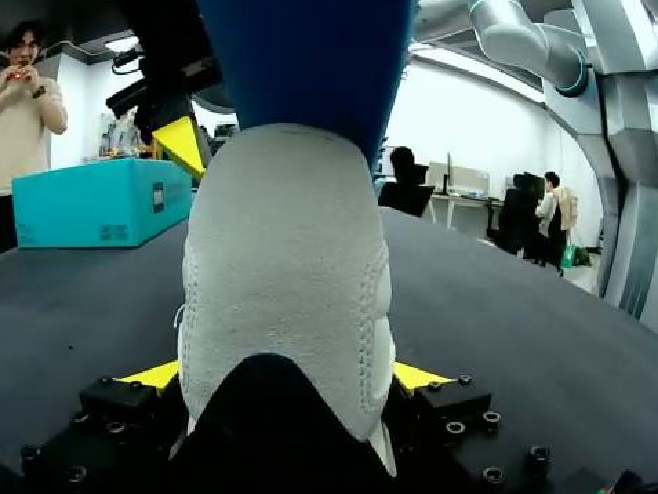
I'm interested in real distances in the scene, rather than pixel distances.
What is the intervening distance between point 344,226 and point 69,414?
15.8cm

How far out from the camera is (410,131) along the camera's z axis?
3271mm

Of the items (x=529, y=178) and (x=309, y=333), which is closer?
(x=309, y=333)

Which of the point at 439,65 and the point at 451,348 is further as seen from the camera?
the point at 439,65

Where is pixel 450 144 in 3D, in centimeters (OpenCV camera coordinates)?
(160.7, -131.5, 339.9)

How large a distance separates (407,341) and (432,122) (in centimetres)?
373.1

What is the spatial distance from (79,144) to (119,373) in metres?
3.985

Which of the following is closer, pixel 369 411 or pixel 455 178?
pixel 369 411

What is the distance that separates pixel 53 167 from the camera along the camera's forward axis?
2029 mm

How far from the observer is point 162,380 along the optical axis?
74 millimetres

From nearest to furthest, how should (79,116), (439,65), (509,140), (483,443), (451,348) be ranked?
(483,443), (451,348), (79,116), (439,65), (509,140)

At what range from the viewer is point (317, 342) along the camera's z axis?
0.198 feet

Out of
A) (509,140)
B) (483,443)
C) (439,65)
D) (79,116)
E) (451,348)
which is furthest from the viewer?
(509,140)

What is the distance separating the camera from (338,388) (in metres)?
0.060

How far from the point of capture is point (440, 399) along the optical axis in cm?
6.8

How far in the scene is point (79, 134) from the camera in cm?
242.7

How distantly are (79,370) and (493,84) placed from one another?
191.35 inches

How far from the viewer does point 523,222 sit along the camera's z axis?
272.4 cm

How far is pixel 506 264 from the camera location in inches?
16.46

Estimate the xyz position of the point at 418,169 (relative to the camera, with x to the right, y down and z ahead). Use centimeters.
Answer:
(66.3, -56.1, 200.7)

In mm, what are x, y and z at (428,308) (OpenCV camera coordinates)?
(93, 55, 255)

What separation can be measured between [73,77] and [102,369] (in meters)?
4.106

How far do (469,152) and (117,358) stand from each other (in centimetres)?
414.3
